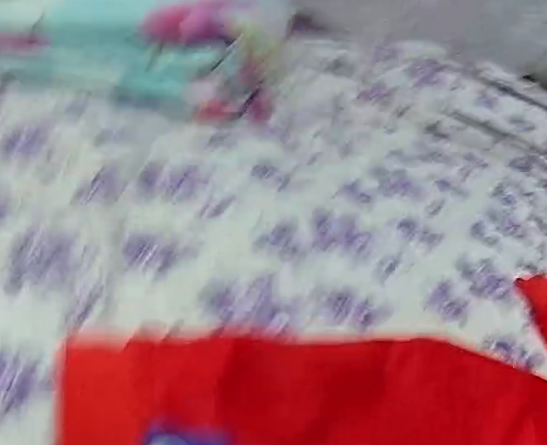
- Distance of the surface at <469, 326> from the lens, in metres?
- Around 0.415 metres.
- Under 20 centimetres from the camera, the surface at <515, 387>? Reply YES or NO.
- NO
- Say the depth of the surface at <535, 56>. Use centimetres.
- Estimated at 86.4 centimetres.
